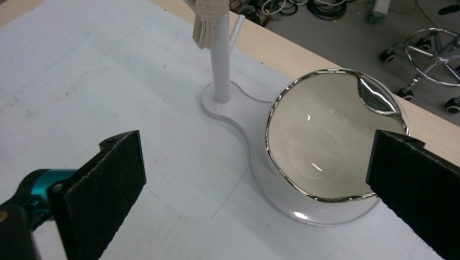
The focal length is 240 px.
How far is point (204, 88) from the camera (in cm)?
34.0
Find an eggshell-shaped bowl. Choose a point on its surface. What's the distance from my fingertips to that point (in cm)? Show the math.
Where the fingertips would meet: pixel (248, 143), depth ≈ 11.2 cm
Eggshell-shaped bowl: pixel (331, 108), depth ≈ 26.8 cm
Ahead = object depth − fingertip depth = 26.8 − 11.2 = 15.6 cm
Right of the fingertips ≈ 10.7 cm
Down from the fingertips ≈ -3.0 cm
Straight-line distance = √(ahead² + right² + down²) = √(15.6² + 10.7² + (-3.0)²) = 19.2 cm
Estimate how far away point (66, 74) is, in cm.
35.5
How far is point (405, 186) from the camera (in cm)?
7.6
